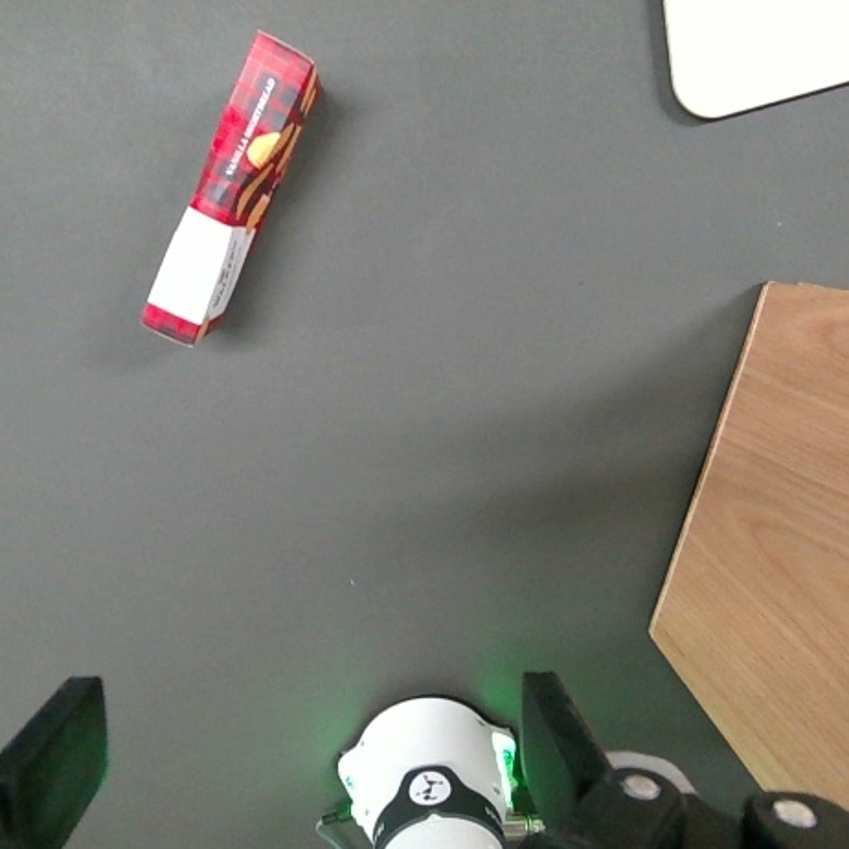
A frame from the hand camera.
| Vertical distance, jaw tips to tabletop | 47.5 cm |
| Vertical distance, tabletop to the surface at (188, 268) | 10.5 cm |
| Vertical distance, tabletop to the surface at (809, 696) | 21.5 cm |
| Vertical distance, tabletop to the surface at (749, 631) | 13.9 cm |
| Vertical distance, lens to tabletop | 61.4 cm |
